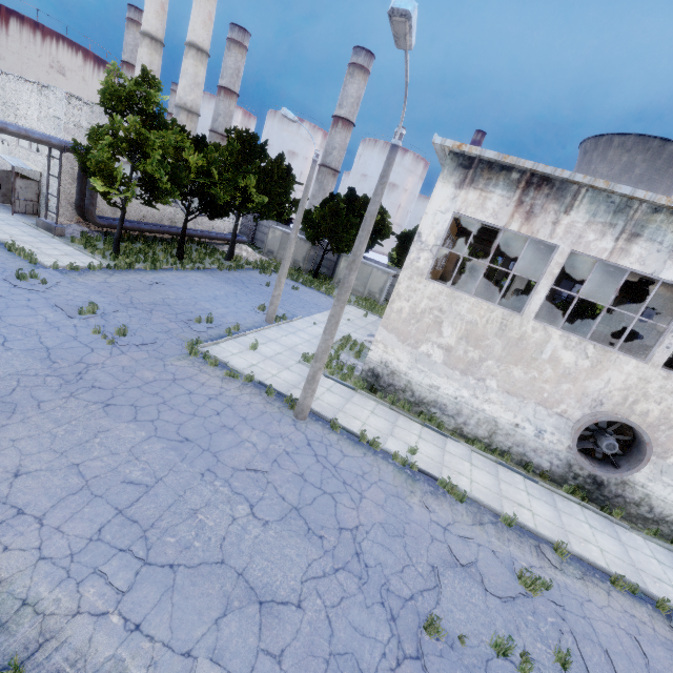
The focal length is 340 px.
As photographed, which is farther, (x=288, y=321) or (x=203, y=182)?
(x=203, y=182)

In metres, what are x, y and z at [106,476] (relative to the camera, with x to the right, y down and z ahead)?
(-4.81, 2.94, 7.04)

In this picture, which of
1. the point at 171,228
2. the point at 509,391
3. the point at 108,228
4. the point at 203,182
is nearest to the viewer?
the point at 509,391

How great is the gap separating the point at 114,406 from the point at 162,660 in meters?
6.09

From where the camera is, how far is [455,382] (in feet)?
44.5

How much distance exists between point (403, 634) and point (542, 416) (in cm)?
951

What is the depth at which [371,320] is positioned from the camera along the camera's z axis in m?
27.2

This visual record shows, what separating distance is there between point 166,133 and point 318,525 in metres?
22.2

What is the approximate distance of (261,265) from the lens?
30.6 m

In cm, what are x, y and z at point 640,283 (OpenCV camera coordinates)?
(2283, -398, 2523)

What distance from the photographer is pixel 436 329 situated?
529 inches

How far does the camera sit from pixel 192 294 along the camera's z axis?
18.8 m

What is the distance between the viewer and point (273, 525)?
23.9 feet

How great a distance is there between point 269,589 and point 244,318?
13800 millimetres

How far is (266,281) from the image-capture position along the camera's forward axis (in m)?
27.5

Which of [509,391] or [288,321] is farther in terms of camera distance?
[288,321]

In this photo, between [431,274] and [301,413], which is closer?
[301,413]

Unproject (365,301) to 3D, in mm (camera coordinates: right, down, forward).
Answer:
(2753, -3353, 32031)

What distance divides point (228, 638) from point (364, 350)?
50.5ft

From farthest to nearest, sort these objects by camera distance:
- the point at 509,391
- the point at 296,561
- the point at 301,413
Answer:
1. the point at 509,391
2. the point at 301,413
3. the point at 296,561

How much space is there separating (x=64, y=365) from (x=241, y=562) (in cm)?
782

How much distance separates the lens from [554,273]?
11.6m

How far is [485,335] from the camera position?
1283 cm
